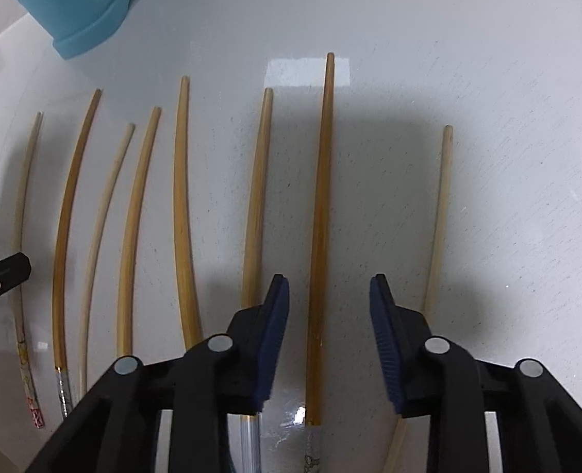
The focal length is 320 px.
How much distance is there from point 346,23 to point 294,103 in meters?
0.071

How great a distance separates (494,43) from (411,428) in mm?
230

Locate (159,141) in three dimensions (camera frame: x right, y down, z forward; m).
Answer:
(-0.075, -0.051, 0.163)

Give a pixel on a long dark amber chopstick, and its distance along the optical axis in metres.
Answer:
[322, 206], 0.142 metres

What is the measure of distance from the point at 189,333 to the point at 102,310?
56mm

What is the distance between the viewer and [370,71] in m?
0.154

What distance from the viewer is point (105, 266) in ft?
0.499

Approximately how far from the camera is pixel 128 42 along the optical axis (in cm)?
19.1

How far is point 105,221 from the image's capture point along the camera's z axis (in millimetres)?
158

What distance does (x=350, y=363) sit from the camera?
126 mm

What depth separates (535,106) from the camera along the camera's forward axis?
0.444 ft

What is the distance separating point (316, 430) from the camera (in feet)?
0.399

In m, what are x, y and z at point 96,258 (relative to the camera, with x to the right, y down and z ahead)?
(-0.110, 0.015, 0.154)

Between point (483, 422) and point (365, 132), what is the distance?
0.134m

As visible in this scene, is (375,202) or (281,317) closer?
(281,317)

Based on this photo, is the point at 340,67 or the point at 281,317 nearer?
the point at 281,317

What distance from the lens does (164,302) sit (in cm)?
14.3
